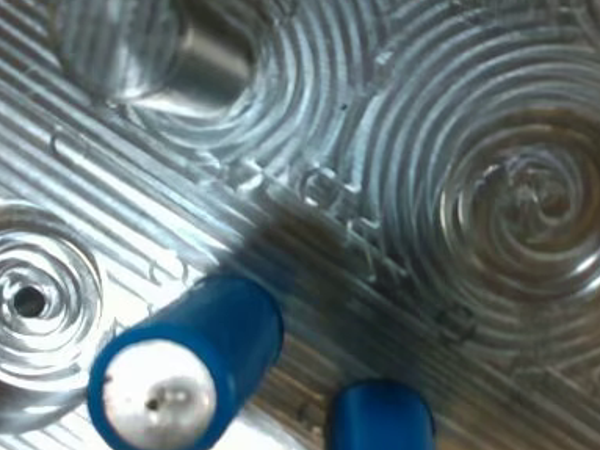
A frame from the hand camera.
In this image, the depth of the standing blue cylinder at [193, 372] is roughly 11 centimetres.
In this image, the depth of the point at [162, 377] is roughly 11 centimetres.
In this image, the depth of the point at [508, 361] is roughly 16 centimetres.
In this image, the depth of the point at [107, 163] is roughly 16 centimetres.
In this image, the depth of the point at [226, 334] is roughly 12 centimetres.
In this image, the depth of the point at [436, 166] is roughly 15 centimetres.
